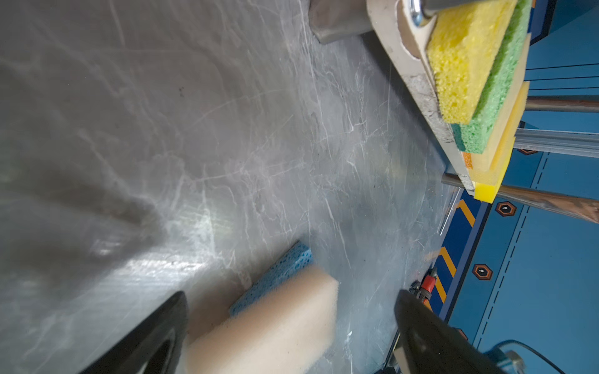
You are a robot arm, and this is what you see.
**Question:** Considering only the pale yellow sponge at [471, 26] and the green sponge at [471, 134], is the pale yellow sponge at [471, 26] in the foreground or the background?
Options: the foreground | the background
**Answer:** the foreground

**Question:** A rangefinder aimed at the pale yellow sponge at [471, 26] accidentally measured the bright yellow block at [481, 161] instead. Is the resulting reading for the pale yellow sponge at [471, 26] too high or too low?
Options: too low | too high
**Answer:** too high

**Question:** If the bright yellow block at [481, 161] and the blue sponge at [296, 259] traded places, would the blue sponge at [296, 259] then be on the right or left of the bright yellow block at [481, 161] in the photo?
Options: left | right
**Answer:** right

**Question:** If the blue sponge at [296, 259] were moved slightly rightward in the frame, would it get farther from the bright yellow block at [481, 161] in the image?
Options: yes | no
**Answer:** no

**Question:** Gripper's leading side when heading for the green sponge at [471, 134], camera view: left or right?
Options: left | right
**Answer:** right

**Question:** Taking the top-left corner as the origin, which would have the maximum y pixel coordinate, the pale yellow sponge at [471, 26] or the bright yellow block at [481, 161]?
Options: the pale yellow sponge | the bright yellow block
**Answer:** the bright yellow block

